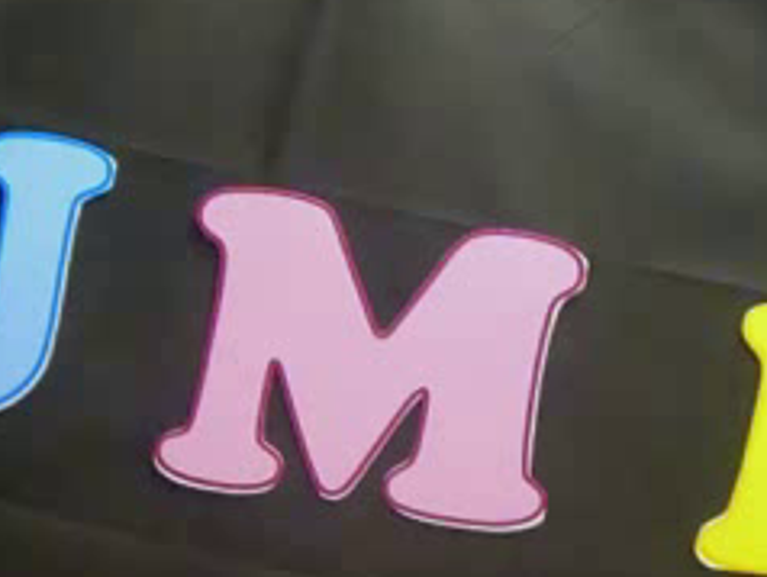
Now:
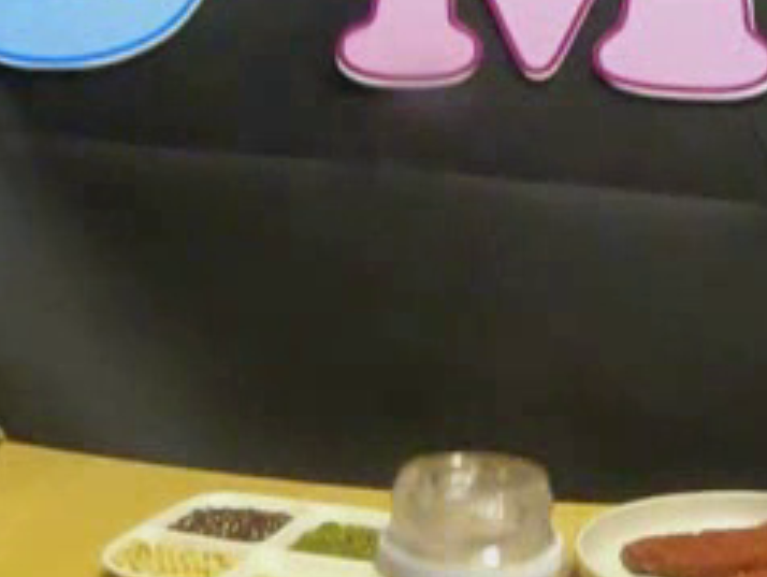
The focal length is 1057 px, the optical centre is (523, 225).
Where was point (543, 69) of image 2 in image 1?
[336, 491]
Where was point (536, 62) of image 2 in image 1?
[331, 485]
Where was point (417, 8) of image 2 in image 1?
[230, 424]
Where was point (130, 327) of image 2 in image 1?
out of view
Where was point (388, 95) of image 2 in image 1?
[197, 493]
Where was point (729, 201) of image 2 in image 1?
out of view
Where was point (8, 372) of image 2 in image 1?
out of view
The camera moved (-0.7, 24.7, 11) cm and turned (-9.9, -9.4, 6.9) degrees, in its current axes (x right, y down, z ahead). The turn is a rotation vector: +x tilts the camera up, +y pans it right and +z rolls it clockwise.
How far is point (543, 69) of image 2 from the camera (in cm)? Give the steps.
Same point in image 1: (336, 491)
Lens distortion: too large to triangulate
Depth ~ 79.8 cm
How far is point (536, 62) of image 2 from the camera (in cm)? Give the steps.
Same point in image 1: (331, 485)
Lens distortion: too large to triangulate
Depth ~ 79.8 cm
